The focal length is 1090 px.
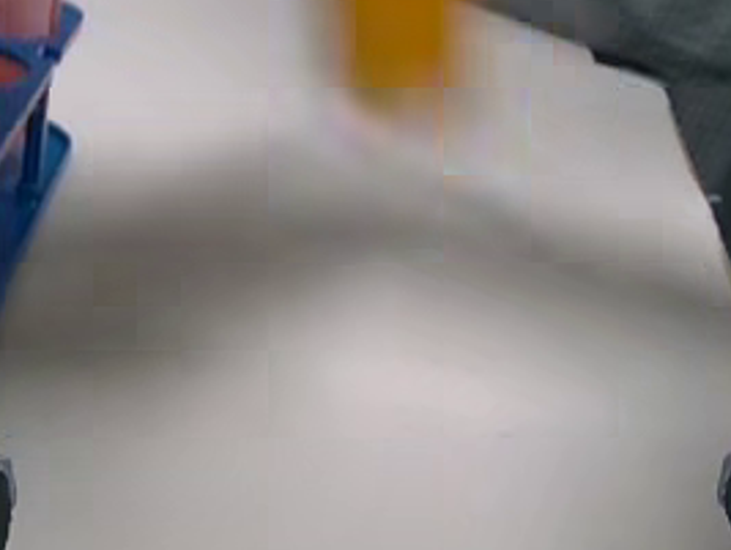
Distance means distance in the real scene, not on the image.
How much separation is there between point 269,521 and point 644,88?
0.509 meters

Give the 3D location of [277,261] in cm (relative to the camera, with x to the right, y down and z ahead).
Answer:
(-2.6, -0.4, 31.4)

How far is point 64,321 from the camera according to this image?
0.257 metres

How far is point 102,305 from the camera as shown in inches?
10.56

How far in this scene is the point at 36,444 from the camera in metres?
0.214

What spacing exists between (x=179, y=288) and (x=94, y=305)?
2.6 centimetres

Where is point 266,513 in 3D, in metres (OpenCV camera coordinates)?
(-0.020, 0.048, 0.215)

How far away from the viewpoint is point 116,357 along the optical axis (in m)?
0.250

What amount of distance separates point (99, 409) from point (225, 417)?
28mm

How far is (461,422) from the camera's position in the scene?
265 millimetres

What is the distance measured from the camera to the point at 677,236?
16.46 inches

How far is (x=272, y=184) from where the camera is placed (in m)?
0.359

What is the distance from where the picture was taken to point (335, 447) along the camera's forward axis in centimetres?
24.1

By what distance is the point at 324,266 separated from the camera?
318 millimetres

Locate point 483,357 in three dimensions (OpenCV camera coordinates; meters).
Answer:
(0.031, 0.023, 0.297)

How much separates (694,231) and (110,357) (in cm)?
25.9

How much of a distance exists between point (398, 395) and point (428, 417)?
10 mm
